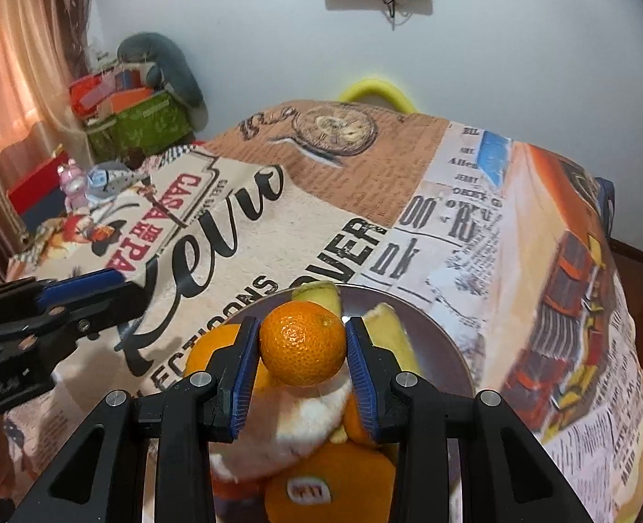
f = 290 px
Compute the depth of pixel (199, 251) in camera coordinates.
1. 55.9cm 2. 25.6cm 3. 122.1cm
2.
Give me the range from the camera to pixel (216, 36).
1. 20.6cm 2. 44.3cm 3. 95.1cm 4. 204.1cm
3.
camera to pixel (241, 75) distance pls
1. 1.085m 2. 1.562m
1.
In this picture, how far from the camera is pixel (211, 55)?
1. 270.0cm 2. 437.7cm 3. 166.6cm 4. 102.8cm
4.
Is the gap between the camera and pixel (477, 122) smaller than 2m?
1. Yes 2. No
1.
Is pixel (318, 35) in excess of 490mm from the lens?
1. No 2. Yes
2.
